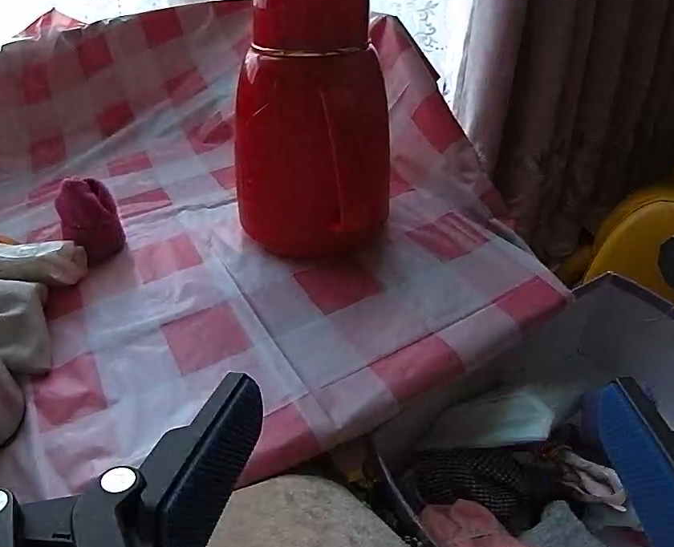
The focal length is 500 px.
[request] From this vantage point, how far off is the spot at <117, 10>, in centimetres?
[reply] 63.7
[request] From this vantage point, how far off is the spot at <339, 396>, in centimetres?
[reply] 29.6
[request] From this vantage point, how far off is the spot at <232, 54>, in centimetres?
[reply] 62.6
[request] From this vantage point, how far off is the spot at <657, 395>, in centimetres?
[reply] 41.4
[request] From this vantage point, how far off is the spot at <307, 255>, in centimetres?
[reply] 39.4
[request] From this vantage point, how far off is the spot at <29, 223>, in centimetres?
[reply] 46.0
